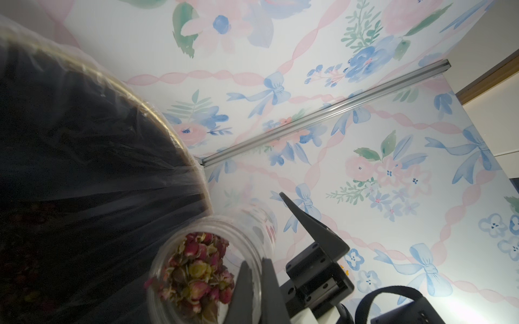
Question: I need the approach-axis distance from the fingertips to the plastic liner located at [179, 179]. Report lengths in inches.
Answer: 4.3

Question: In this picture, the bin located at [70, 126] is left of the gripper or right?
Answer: left

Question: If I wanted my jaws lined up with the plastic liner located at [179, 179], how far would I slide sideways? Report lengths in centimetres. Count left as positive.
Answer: +8.4

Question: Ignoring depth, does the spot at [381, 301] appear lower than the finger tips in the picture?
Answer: yes

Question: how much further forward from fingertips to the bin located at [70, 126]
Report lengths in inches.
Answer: 3.4

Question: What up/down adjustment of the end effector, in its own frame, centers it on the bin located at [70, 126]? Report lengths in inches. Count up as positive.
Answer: +1.9

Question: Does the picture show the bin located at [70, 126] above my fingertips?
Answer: yes

